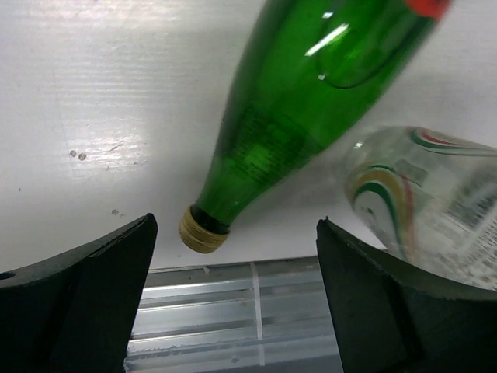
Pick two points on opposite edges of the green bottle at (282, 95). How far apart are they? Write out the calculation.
Physical size ≈ 5.9 cm
Endpoints: (239, 62), (338, 138)
Apparent size = √((338 - 239)² + (138 - 62)²) = 125 px
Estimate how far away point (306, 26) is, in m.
0.114
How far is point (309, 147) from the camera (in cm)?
14.0
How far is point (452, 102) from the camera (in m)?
0.190
